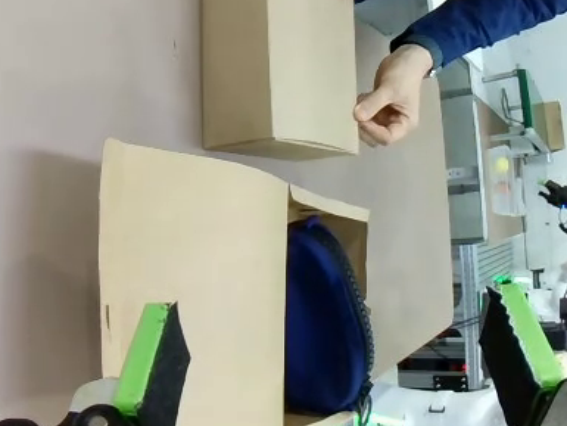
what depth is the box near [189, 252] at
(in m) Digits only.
0.378
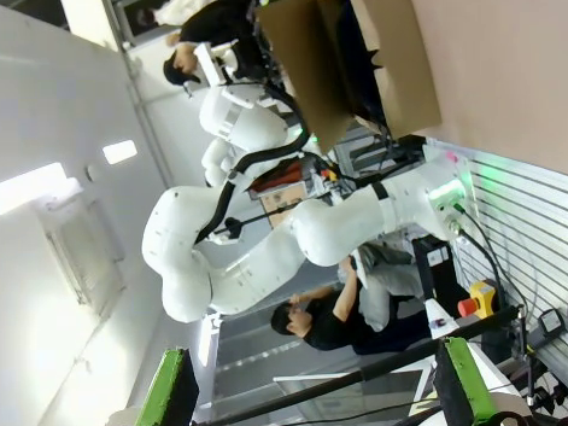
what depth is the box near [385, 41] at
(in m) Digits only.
0.565
